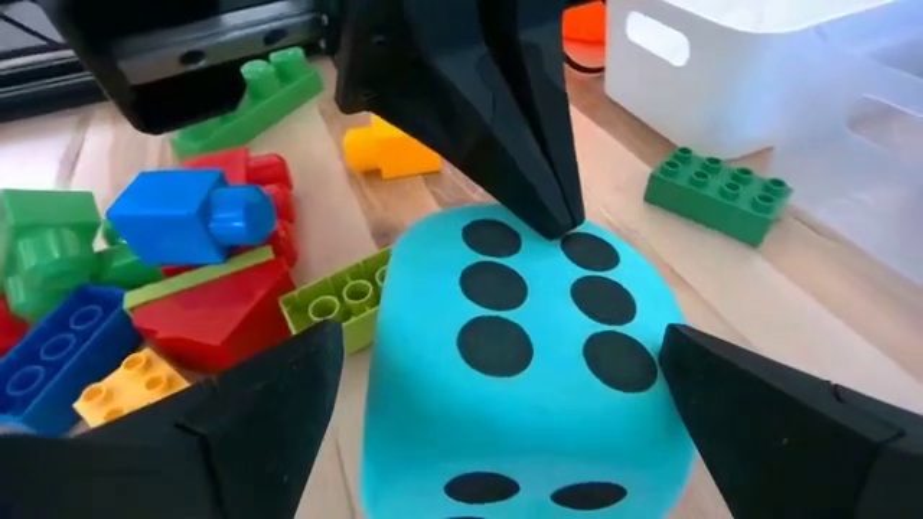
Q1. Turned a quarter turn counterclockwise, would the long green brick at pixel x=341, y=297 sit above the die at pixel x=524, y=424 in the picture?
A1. no

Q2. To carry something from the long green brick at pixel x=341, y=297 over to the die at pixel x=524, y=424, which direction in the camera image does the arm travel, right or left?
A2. right

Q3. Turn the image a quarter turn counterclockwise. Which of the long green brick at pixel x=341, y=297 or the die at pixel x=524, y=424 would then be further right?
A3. the die

